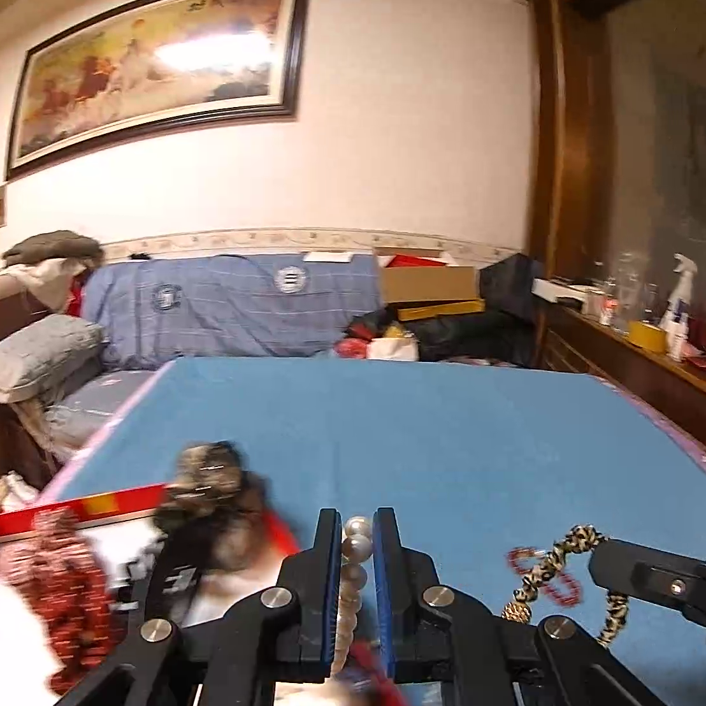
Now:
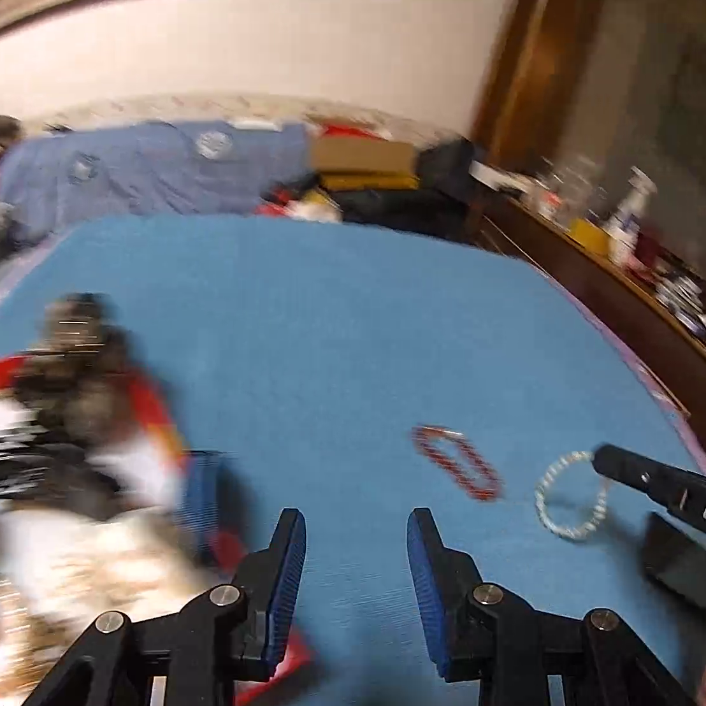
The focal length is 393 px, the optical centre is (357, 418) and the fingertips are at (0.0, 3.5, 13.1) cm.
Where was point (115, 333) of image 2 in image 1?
[249, 478]
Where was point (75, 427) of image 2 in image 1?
[217, 554]
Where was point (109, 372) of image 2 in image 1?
[244, 510]
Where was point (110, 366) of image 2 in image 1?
[245, 505]
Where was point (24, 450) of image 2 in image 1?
[171, 569]
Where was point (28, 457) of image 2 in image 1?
[175, 575]
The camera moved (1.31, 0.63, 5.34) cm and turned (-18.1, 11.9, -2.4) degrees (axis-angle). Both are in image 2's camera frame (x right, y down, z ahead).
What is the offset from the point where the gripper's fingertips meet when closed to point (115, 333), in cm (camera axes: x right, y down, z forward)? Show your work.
Match in image 1: (249, 478)
Lens distortion: too large to triangulate
Depth by eye ≈ 20.5 cm
Right of the camera ≈ -14.9 cm
Down from the camera ≈ -5.3 cm
From the fingertips = (right, down, depth) - fingertips = (-14.9, -5.3, 20.5) - (0.0, 3.5, 13.1) = (-14.9, -8.8, 7.4) cm
Between the fingers? no
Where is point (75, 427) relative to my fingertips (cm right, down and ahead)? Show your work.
Match in image 1: (217, 554)
Lens distortion: too large to triangulate
Depth by eye ≈ 18.2 cm
Right of the camera ≈ -16.1 cm
Down from the camera ≈ 0.5 cm
From the fingertips = (right, down, depth) - fingertips = (-16.1, 0.5, 18.2) - (0.0, 3.5, 13.1) = (-16.1, -3.0, 5.1) cm
Between the fingers? no
